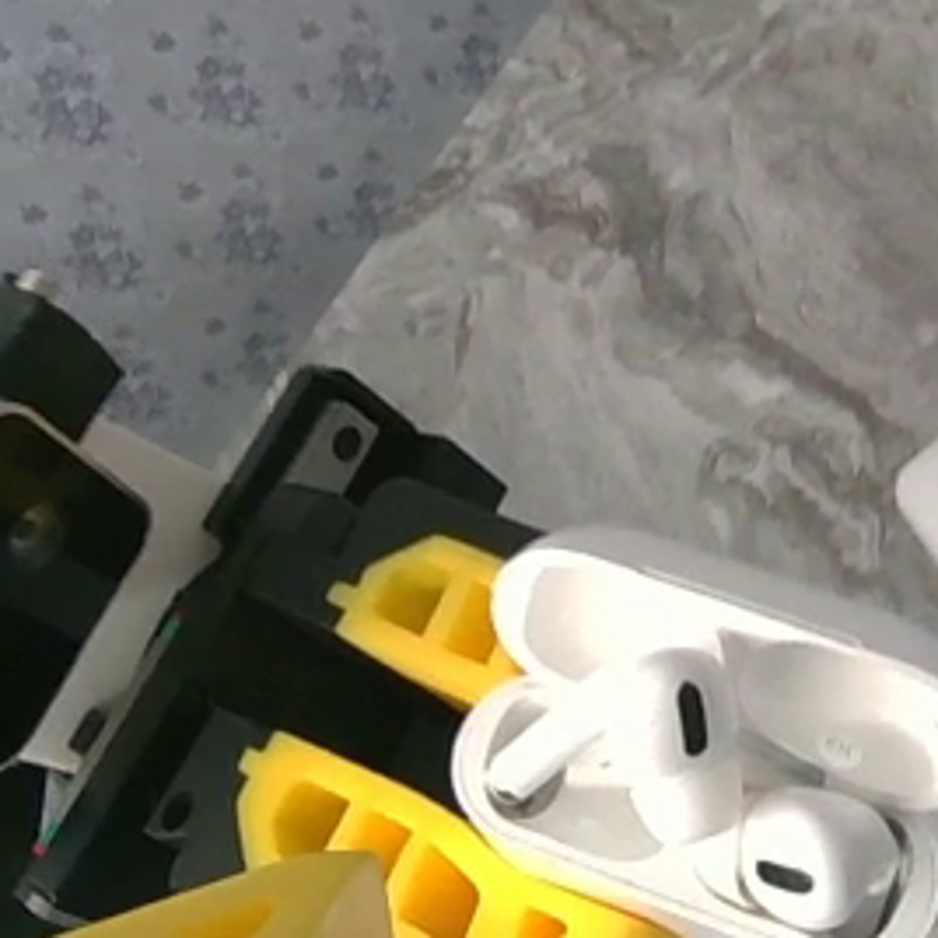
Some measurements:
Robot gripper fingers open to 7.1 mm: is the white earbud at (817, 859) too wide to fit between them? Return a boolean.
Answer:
True
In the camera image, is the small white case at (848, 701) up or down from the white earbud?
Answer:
Up
